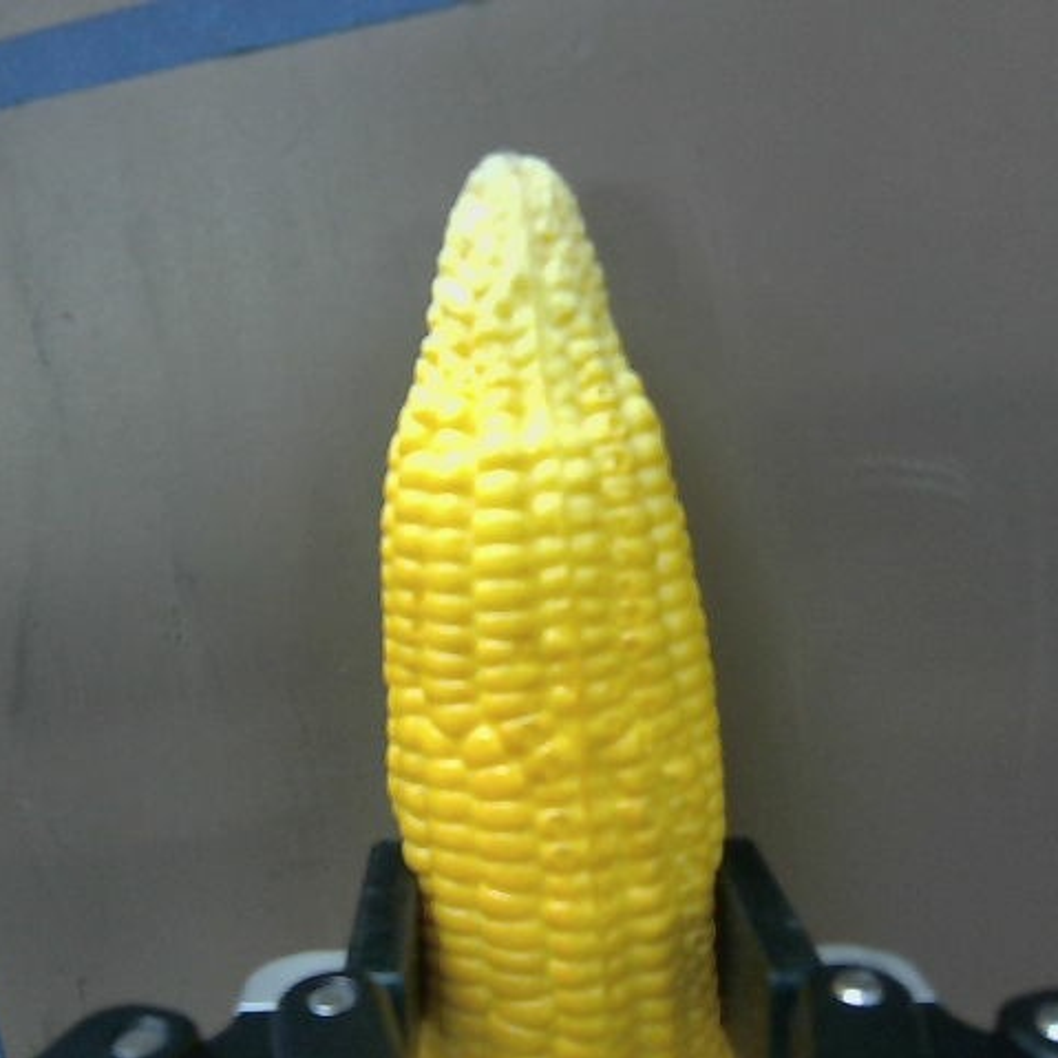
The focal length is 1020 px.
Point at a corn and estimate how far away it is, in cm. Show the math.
Location: (551, 694)
Edge pixels: (385, 615), (698, 603)
Apparent size = √((698 - 385)² + (615 - 603)²) = 313 px
Actual size ≈ 4.0 cm
Depth = focal length · actual size / apparent size = 1020 · 4.0 / 313 = 13.0 cm
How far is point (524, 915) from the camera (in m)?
0.13
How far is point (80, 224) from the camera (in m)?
0.16
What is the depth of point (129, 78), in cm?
15.7
